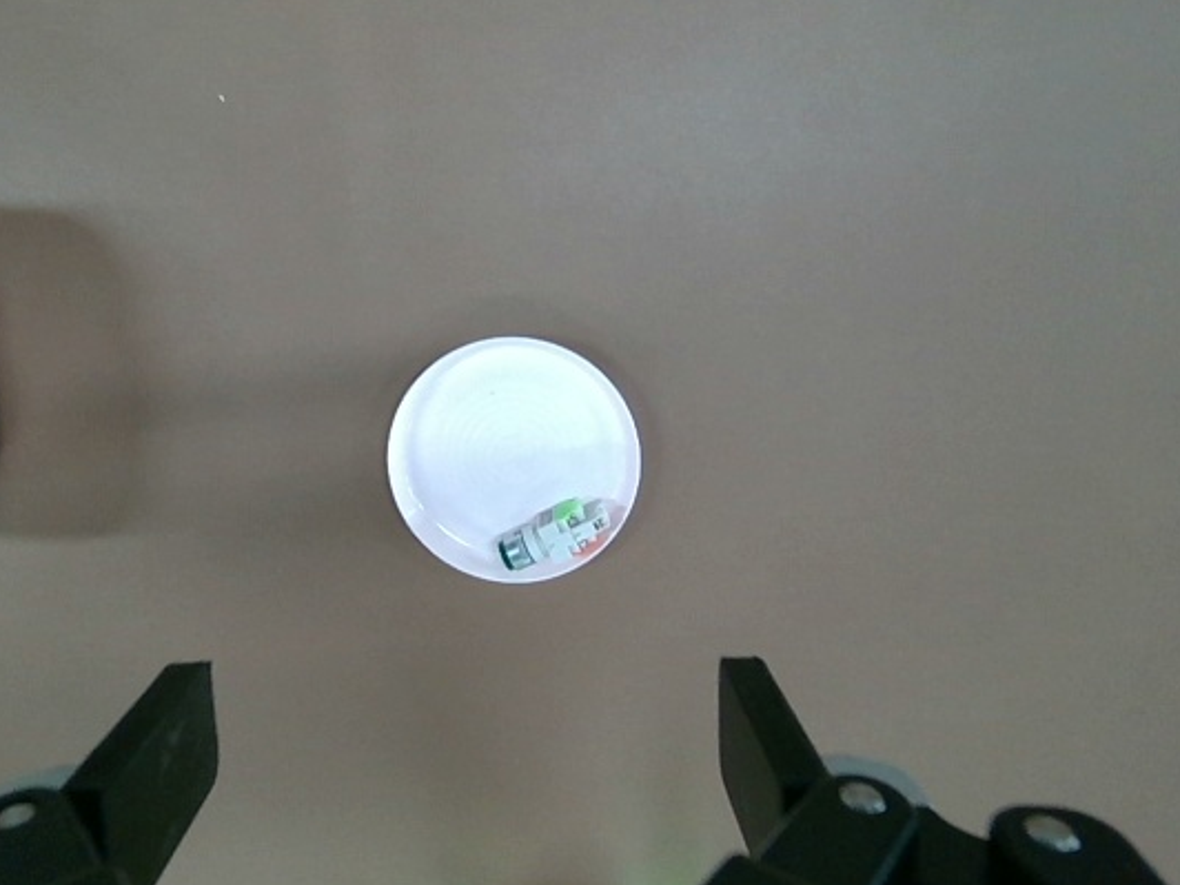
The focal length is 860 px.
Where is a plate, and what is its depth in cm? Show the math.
Pixel: (511, 426)
Edge pixels: (389, 460), (639, 460)
Apparent size = 639 - 389 = 250 px
True size: about 18.4 cm
Distance from the camera = focal length * true size / apparent size = 860 * 18.4 / 250 = 63.3 cm
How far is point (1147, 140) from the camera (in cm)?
58.2
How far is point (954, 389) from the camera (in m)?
0.62
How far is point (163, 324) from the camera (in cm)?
64.1
